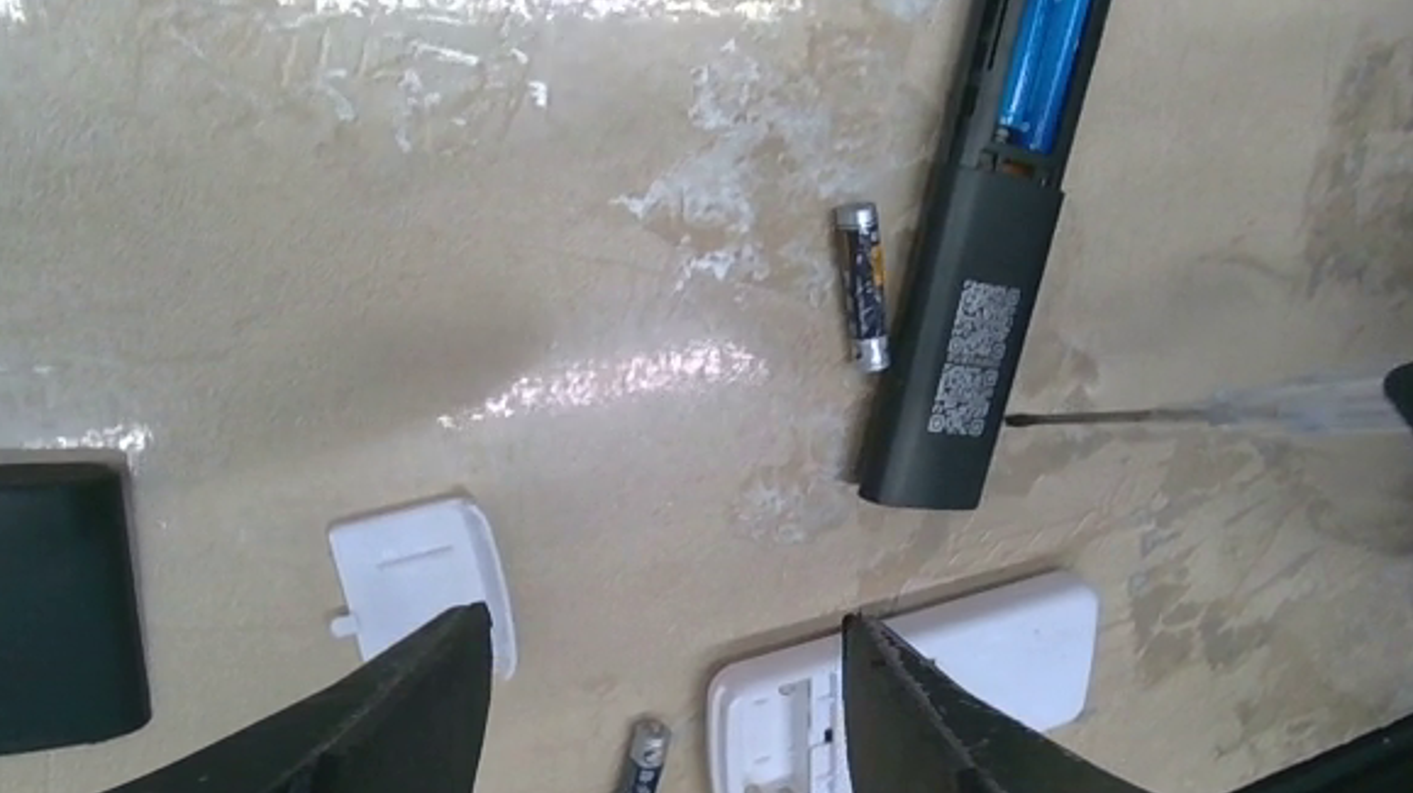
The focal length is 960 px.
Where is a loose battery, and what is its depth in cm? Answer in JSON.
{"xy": [862, 289], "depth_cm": 23.8}
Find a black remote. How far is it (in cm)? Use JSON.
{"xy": [965, 345], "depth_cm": 24.8}
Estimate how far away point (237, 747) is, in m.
0.090
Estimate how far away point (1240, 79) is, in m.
0.275
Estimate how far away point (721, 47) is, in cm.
21.2
